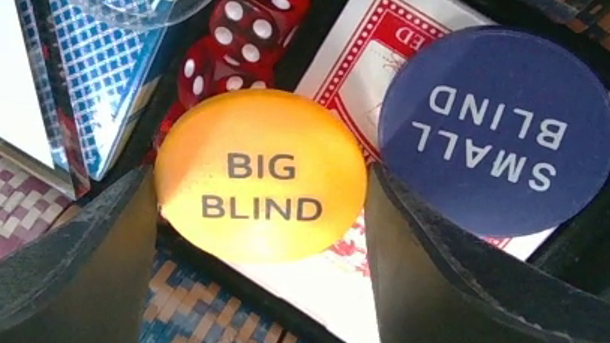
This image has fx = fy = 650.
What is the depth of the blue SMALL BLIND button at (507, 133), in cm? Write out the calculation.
Physical size ≈ 4.7 cm
Edge pixels: (403, 65), (597, 193)
Apparent size = √((597 − 403)² + (193 − 65)²) = 232 px
Distance = focal length × physical size / apparent size = 650 × 4.7 / 232 = 13.2 cm
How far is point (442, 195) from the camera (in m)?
0.139
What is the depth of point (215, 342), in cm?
16.7
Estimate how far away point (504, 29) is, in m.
0.126
